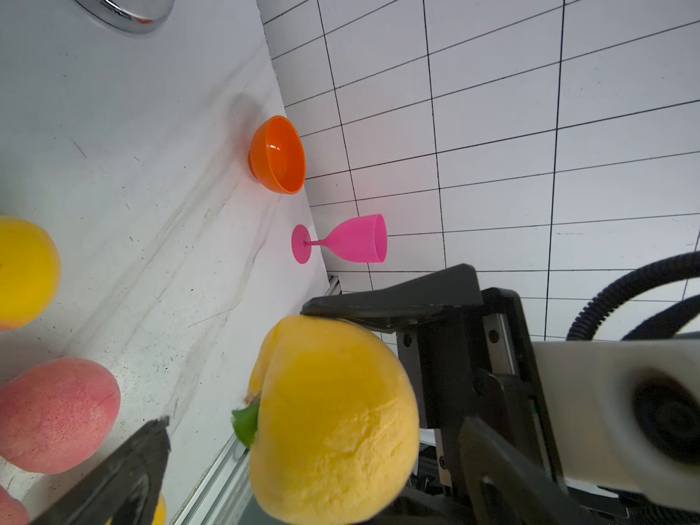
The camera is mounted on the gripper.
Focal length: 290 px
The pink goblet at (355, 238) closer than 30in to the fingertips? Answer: Yes.
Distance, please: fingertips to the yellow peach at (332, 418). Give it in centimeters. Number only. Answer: 0.9
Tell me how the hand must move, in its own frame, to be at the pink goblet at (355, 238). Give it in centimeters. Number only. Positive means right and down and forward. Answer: (8.4, 10.4, 40.6)
